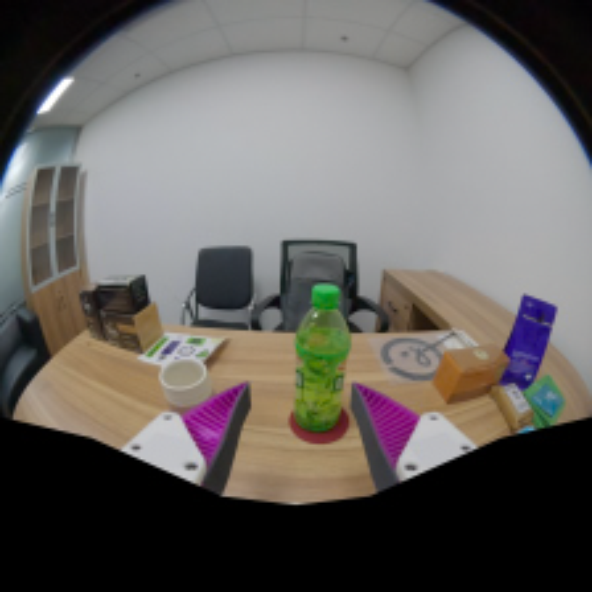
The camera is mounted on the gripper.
Okay, how far behind the round dish at pixel (410, 352) does the spot at (199, 154) sit? Reply in plain English.
Approximately 881 millimeters.
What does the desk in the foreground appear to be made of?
The desk appears to be made of wood or a wood-effect laminate.
At what distance from the camera does the spot at pixel (181, 347) appear? Reply in plain English.
Close to 473 millimeters.
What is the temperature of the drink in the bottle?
The temperature of the drink cannot be determined from the photo.
Which is nearer to the camera, would you say: the red coaster at pixel (321, 437) or the brown box at pixel (117, 313)? Reply in plain English.
The closer one is the red coaster.
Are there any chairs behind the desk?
Yes, there are.
